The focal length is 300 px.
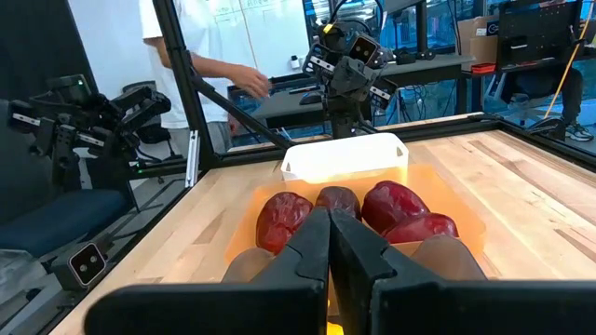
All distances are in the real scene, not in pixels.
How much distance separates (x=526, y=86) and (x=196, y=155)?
10.340 feet

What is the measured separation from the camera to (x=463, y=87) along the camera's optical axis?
253.0 centimetres

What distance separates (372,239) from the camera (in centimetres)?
7.8

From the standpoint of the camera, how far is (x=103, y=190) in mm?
1721

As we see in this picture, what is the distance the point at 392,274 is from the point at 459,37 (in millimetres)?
2618

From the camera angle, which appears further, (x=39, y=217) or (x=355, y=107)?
(x=39, y=217)

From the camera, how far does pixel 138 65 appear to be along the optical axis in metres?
2.911

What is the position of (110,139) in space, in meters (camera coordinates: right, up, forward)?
(-0.455, 0.069, 0.699)

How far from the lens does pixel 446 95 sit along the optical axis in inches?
116.69

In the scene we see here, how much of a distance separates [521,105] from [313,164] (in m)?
3.326

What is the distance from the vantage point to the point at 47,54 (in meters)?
1.836

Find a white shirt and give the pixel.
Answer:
(199, 32)

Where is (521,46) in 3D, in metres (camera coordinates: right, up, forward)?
(1.449, 0.827, 2.015)

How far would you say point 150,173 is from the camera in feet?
2.699

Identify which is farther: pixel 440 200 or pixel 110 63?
pixel 110 63

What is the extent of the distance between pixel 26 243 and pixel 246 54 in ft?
8.455

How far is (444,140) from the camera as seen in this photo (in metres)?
0.702

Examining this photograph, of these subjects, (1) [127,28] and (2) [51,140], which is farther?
(1) [127,28]
